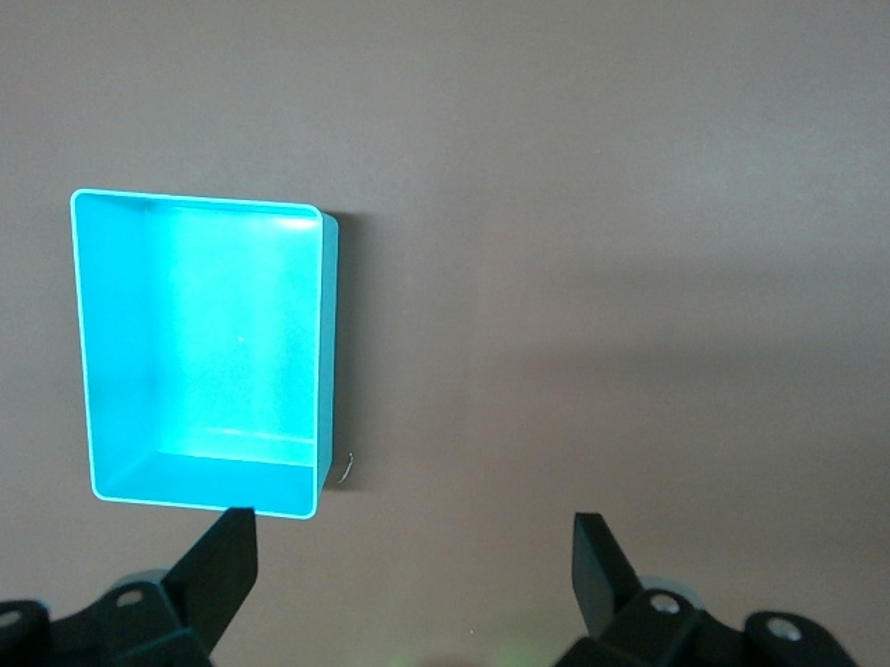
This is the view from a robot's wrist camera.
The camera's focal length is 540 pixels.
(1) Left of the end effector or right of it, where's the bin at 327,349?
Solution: left
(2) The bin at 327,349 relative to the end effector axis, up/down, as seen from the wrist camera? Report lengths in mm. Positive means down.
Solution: -14
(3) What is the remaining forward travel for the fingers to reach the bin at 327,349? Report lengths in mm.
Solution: 425
